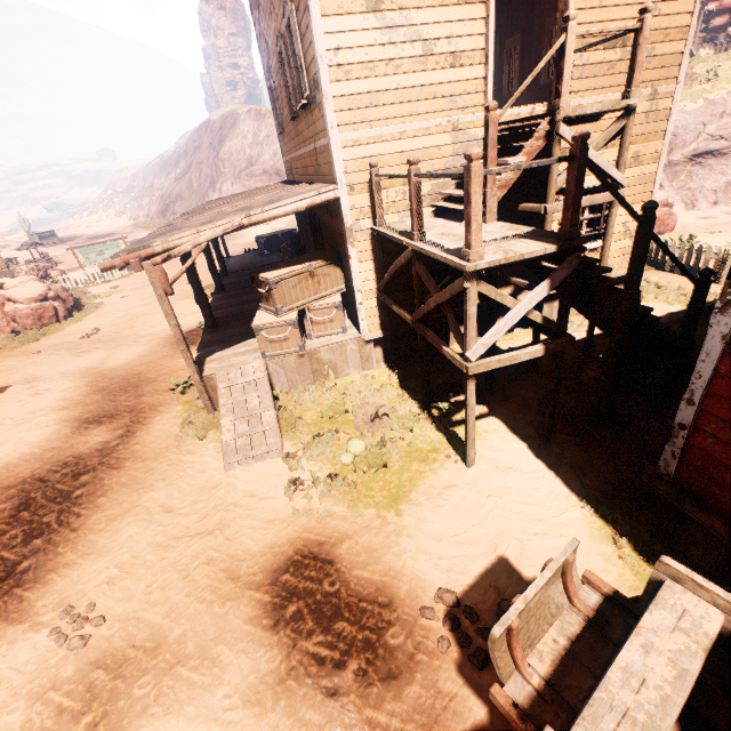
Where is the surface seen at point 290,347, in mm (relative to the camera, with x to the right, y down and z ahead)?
(-1701, -403, 8312)

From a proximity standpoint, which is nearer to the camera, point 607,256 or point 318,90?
point 318,90

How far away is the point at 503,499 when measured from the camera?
5371mm

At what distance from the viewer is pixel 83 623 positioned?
4.63 meters

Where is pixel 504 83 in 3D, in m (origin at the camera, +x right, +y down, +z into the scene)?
(4.93, -10.00, 12.98)

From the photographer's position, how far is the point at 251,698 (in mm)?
3766

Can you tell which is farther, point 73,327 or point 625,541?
point 73,327

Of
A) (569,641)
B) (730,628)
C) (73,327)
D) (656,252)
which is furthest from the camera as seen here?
(73,327)

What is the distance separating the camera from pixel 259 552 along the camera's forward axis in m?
5.20

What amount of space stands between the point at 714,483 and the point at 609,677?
2447mm

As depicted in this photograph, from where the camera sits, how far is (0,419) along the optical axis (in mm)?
9594

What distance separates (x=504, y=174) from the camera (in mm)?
6086

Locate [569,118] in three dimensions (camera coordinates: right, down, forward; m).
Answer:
(3.25, -3.94, 5.83)

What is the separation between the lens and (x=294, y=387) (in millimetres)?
8789

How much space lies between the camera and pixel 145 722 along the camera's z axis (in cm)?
371

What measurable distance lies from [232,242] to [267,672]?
31340 mm

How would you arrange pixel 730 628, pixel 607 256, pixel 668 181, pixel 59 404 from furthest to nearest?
pixel 668 181, pixel 59 404, pixel 607 256, pixel 730 628

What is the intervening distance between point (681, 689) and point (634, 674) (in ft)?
0.80

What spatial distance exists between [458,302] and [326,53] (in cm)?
553

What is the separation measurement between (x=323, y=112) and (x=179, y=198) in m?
62.2

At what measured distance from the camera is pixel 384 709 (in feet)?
11.6

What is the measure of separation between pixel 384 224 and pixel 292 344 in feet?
10.6

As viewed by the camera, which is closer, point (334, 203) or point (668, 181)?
point (334, 203)
